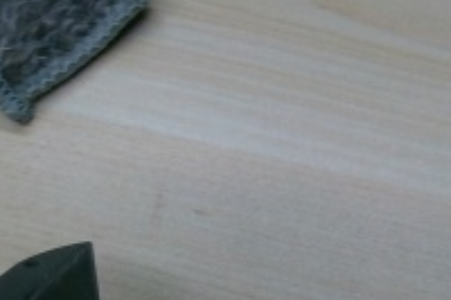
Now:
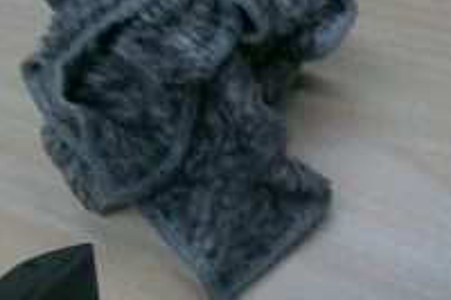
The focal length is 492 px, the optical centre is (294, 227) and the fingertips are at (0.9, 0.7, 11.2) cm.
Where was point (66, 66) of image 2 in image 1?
out of view
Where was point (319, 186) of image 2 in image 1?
out of view
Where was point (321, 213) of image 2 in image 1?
[137, 7]
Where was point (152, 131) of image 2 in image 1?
out of view
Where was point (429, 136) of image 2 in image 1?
out of view
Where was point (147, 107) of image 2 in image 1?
out of view
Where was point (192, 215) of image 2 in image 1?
out of view
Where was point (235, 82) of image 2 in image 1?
out of view
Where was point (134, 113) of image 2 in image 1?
out of view
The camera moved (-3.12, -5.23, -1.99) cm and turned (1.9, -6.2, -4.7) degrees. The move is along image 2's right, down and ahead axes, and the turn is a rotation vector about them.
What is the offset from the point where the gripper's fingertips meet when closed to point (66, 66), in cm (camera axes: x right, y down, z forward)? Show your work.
Same point in image 1: out of view, so can't triangulate
Estimated depth: about 13.1 cm
Right of the camera = (x - centre x) * depth / focal length = (66 - 294) * 13.1 / 492 = -6.1 cm
Down from the camera = (y - centre y) * depth / focal length = (66 - 227) * 13.1 / 492 = -4.3 cm
Offset = (right, down, depth) - fingertips = (-6.1, -4.3, 13.1) - (0.9, 0.7, 11.2) = (-7.0, -5.0, 1.9) cm
Between the fingers? no
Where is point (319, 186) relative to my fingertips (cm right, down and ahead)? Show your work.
Same point in image 1: out of view, so can't triangulate
Estimated depth: about 15.2 cm
Right of the camera = (x - centre x) * depth / focal length = (319 - 294) * 15.2 / 492 = 0.8 cm
Down from the camera = (y - centre y) * depth / focal length = (186 - 227) * 15.2 / 492 = -1.3 cm
Offset = (right, down, depth) - fingertips = (0.8, -1.3, 15.2) - (0.9, 0.7, 11.2) = (-0.1, -2.0, 4.0) cm
Between the fingers? no
